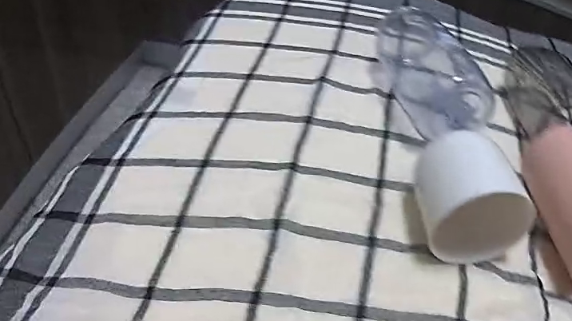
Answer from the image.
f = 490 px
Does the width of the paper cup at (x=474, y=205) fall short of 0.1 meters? Yes
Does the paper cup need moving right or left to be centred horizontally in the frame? Left
